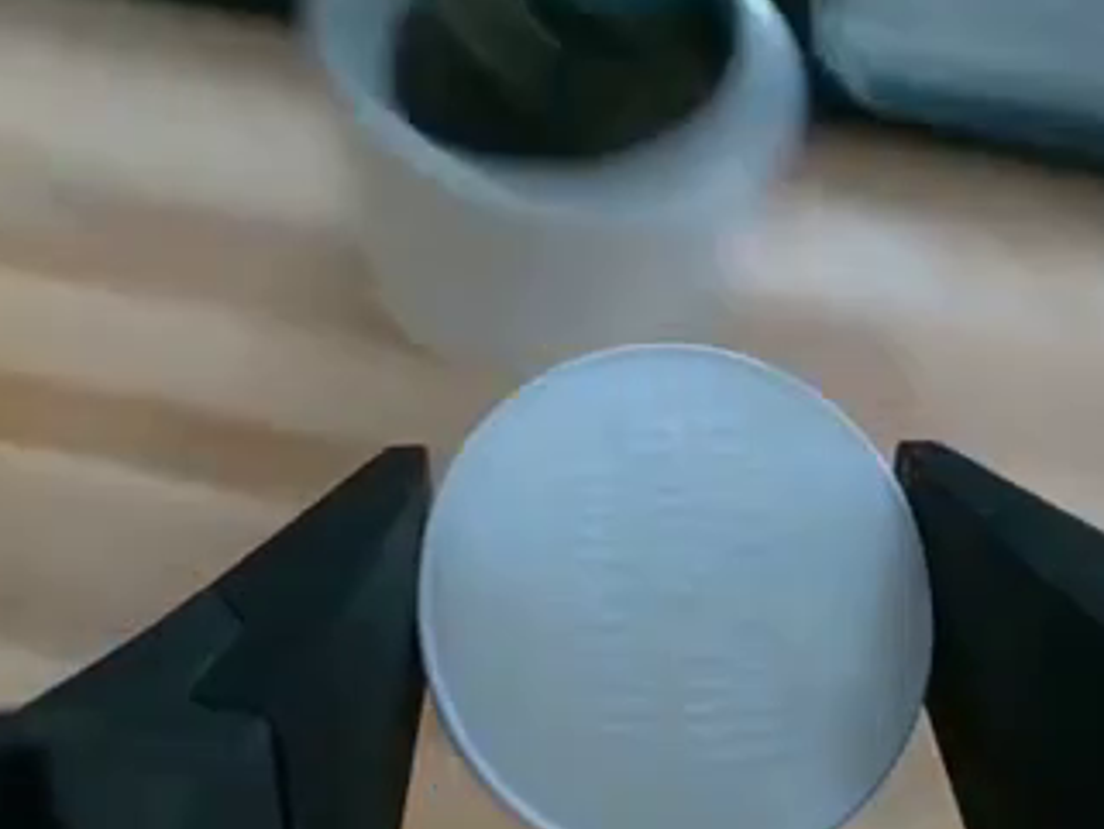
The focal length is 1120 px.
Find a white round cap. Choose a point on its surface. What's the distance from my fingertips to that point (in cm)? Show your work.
Where the fingertips would meet: pixel (686, 499), depth ≈ 10.9 cm
White round cap: pixel (672, 589), depth ≈ 8.8 cm
Ahead = object depth - fingertip depth = 8.8 - 10.9 = -2.1 cm
Right of the fingertips ≈ -0.3 cm
Down from the fingertips ≈ 0.4 cm
Total distance = √(ahead² + right² + down²) = √((-2.1)² + (-0.3)² + 0.4²) = 2.2 cm
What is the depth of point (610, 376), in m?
0.094
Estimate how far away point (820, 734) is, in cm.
8.4
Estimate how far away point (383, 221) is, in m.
0.247
